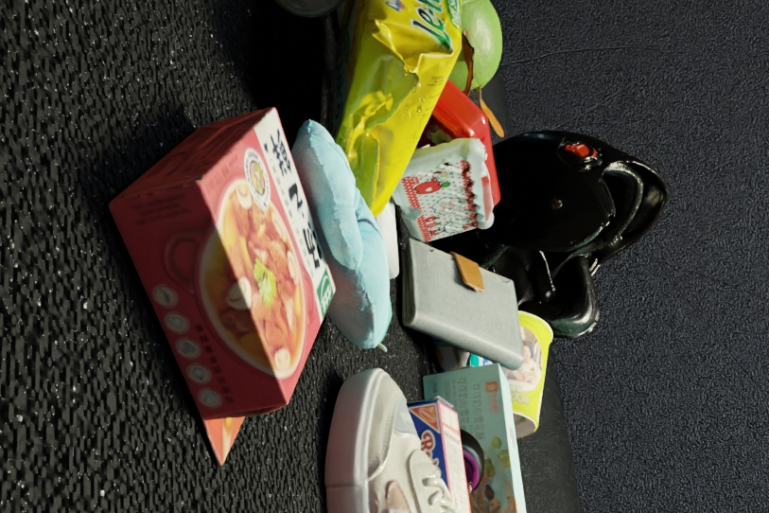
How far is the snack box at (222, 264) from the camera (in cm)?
39.6
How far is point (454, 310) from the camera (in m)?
0.803
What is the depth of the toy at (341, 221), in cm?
51.2
